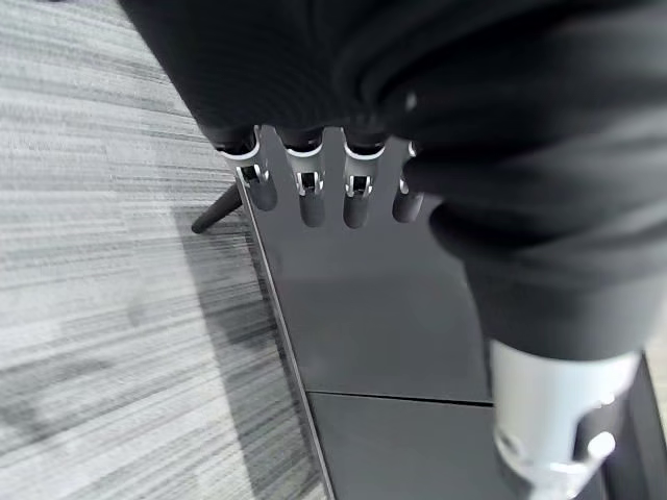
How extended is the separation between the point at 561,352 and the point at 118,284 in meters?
0.585

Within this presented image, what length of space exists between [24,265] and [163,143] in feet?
0.993

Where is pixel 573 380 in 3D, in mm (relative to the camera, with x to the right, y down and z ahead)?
(51, 24, 71)

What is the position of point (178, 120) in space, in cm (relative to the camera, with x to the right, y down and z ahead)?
(-31.5, -29.8, 63.7)

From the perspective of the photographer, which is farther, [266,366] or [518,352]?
[266,366]

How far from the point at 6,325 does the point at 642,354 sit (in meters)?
0.655

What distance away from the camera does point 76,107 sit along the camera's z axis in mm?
517

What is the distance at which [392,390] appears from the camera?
1.155 feet

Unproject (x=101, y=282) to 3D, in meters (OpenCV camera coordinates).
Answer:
(-0.358, 0.017, 0.490)

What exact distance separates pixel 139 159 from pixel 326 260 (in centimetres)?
42.4

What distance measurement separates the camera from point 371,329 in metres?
0.358

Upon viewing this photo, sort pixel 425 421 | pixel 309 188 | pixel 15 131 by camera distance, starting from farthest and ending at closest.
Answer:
pixel 15 131 > pixel 425 421 > pixel 309 188

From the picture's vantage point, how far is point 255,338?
0.657 meters

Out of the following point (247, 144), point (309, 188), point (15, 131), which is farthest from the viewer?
point (15, 131)

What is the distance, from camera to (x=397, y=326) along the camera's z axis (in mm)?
336

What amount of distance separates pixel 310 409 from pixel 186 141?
0.554 m

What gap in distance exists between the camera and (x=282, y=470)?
64.3 cm

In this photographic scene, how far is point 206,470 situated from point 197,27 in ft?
2.117

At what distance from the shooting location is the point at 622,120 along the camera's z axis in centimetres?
4.2

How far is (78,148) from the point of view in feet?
1.665

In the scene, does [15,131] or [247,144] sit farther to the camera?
[15,131]

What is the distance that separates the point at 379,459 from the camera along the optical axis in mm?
379

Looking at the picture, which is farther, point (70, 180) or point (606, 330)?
point (70, 180)
